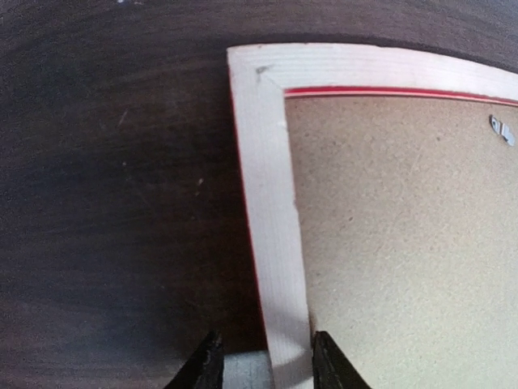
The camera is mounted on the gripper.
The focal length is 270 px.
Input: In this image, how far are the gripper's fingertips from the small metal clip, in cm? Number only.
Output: 15.3
